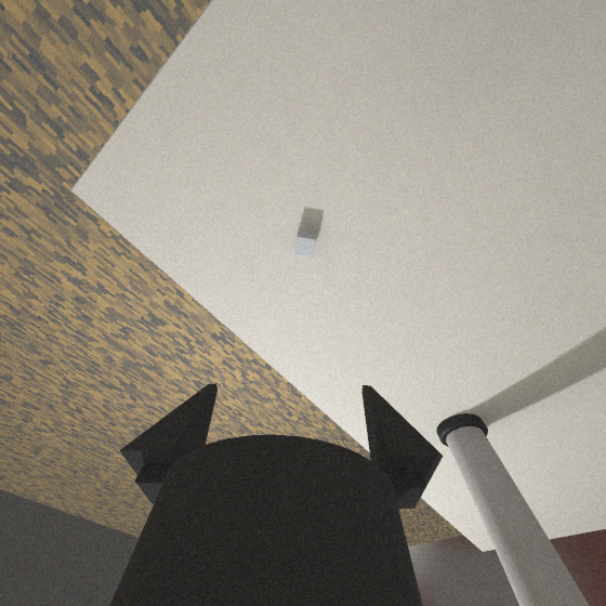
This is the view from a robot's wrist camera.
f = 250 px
<question>Distance-wise, which is closer to the fingertips: the cube or point (588, 114)?</question>
<answer>The cube.</answer>
<question>left or right to line up w/ point (554, 195)?</question>
<answer>Pretty sure it's right.</answer>
<question>gripper to point (202, 242): go left or go right?</question>
<answer>Going by the photo, left.</answer>
